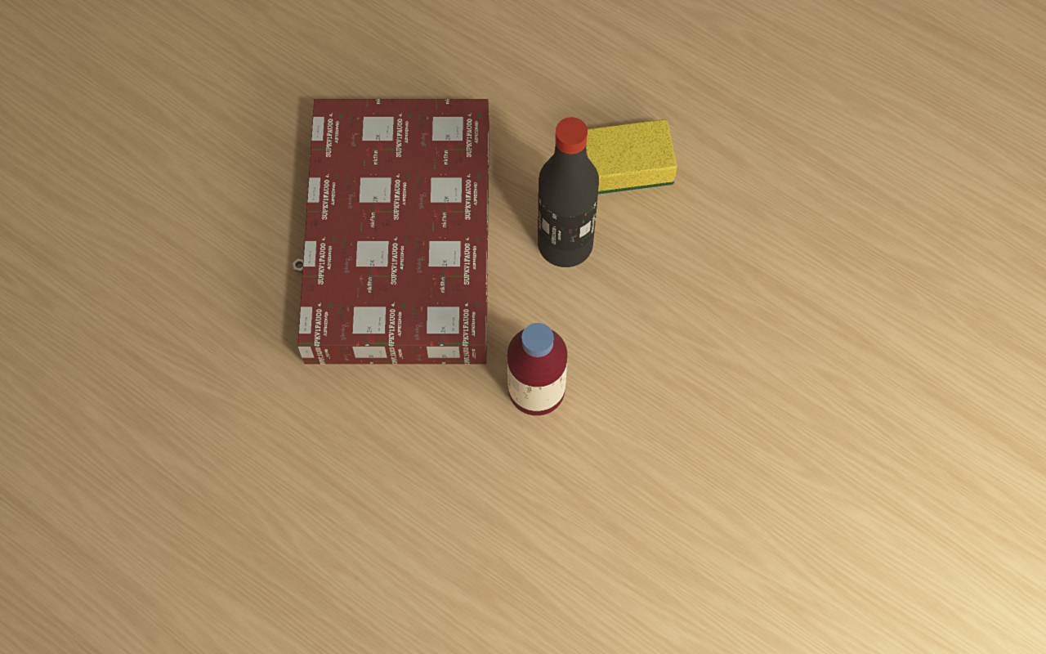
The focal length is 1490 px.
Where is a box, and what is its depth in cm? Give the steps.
Position in the image: (396, 232)
Endpoints: (305, 230), (487, 232)
Span in the image = sqrt((487 - 305)**2 + (232 - 230)**2) = 182 px
Actual span ~ 18.9 cm
Distance from the camera = focal length * actual span / span in the image = 1490 * 18.9 / 182 = 154.7 cm
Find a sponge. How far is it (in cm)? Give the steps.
Position in the image: (632, 155)
Endpoints: (627, 124), (635, 189)
Span in the image = sqrt((635 - 627)**2 + (189 - 124)**2) = 65 px
Actual span ~ 7.1 cm
Distance from the camera = focal length * actual span / span in the image = 1490 * 7.1 / 65 = 162.8 cm
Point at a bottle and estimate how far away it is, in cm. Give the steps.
Position in the image: (537, 369)
Endpoints: (507, 369), (565, 369)
Span in the image = 565 - 507 = 58 px
Actual span ~ 5.6 cm
Distance from the camera = focal length * actual span / span in the image = 1490 * 5.6 / 58 = 143.9 cm
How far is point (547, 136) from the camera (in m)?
1.658
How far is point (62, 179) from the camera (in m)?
1.637
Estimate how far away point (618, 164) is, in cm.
159.9
